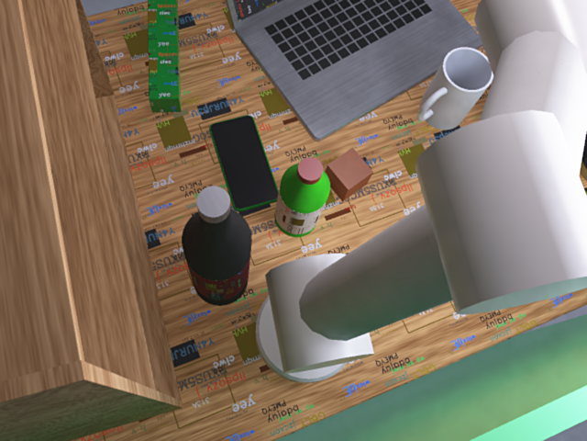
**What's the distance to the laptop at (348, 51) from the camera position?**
about 93.7 centimetres

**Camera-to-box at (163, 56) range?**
about 87.1 centimetres

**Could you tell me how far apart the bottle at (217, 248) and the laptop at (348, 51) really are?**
about 48.3 centimetres

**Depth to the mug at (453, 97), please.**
about 83.9 centimetres

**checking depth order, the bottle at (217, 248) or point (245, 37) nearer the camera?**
the bottle at (217, 248)

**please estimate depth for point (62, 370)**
about 25.5 centimetres

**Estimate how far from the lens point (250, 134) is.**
about 87.8 centimetres

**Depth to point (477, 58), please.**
about 85.0 centimetres

